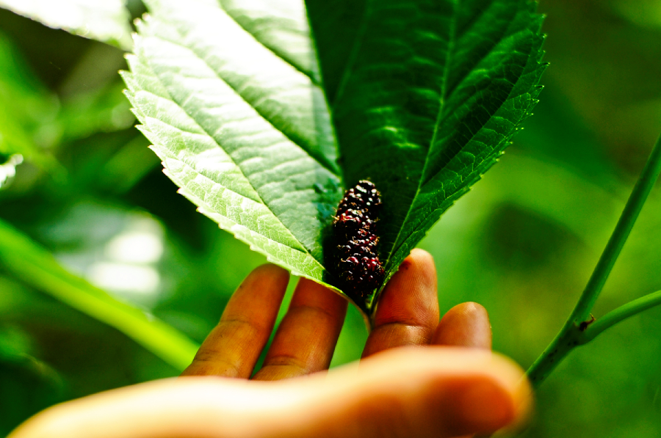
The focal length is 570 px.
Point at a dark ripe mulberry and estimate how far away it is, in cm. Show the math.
Pixel: (358, 241)
Edge pixels: (356, 298), (359, 182)
Size in the image = sqrt((359 - 356)^2 + (298 - 182)^2) = 116 px
Real size ≈ 2.7 cm
Distance from the camera = focal length * real size / size in the image = 570 * 2.7 / 116 = 13.3 cm
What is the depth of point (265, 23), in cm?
14.8
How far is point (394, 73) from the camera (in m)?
0.146
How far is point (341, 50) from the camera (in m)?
0.150
